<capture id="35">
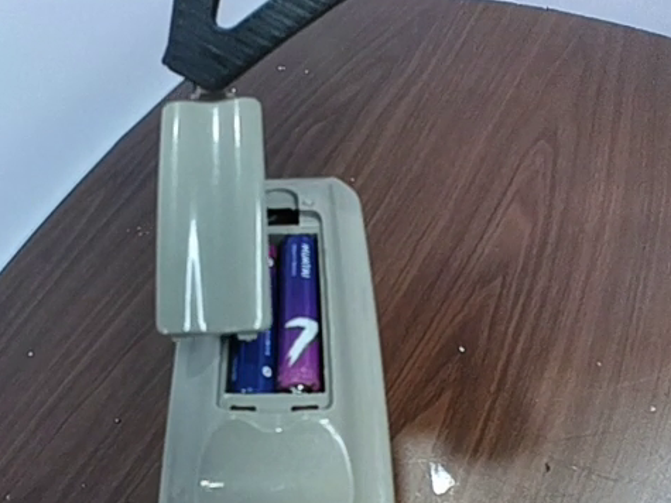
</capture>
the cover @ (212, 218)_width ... 23 millimeters
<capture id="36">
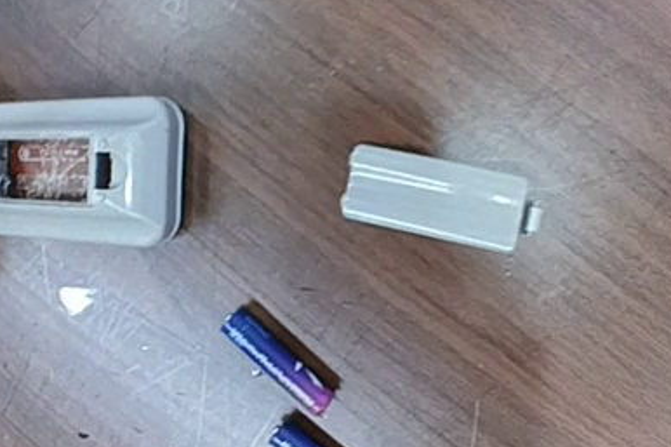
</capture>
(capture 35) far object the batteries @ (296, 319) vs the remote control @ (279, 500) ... The batteries
